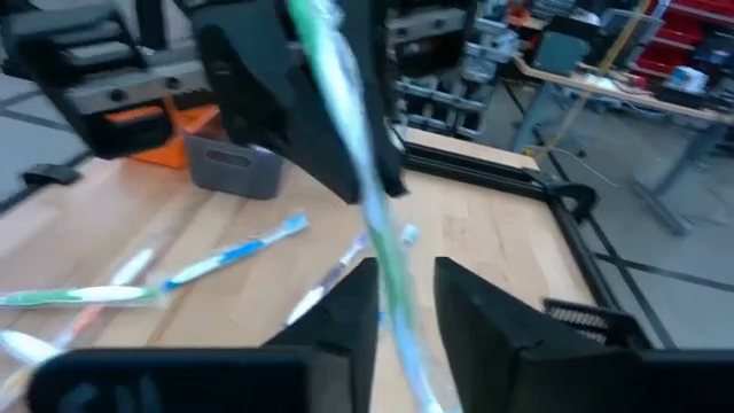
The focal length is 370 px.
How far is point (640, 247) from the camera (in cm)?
222.9
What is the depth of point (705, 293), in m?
2.013
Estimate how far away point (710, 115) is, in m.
2.020
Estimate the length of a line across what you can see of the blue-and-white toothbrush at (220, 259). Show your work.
Actual span ≈ 18.2 cm
Edge pixels: (162, 288), (306, 219)
Span in the image = √((306 − 162)² + (288 − 219)²) = 160 px
